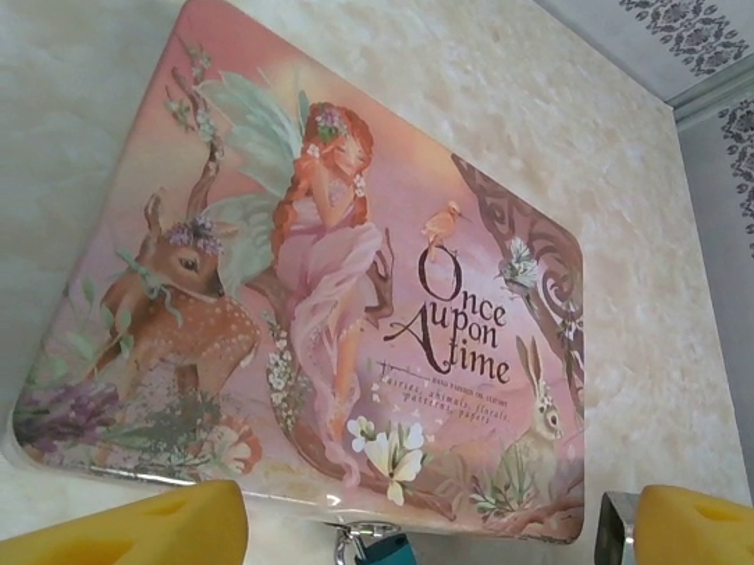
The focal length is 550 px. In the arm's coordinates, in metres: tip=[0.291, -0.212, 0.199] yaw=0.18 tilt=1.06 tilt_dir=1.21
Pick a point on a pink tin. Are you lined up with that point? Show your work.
Pink tin: pixel (349, 252)
Spot straight below the gripper: (211, 518)
Offset right in the image ~ 0.038 m
Offset up in the image ~ 0.101 m
Image right, in the arm's axes = (cos(yaw), sin(yaw)) = (cos(0.18), sin(0.18)) = (0.984, 0.179)
Image up, in the arm's axes = (-sin(yaw), cos(yaw)) = (-0.179, 0.984)
Move = offset right * image right + offset up * image up = 0.038 * (0.984, 0.179) + 0.101 * (-0.179, 0.984) = (0.019, 0.106) m
Goal = tip + move = (0.291, -0.212) + (0.019, 0.106) = (0.310, -0.106) m
Length of the move = sqrt(0.019**2 + 0.106**2) = 0.108 m
Lined up (within 0.02 m)? 0.108 >= 0.02, so no
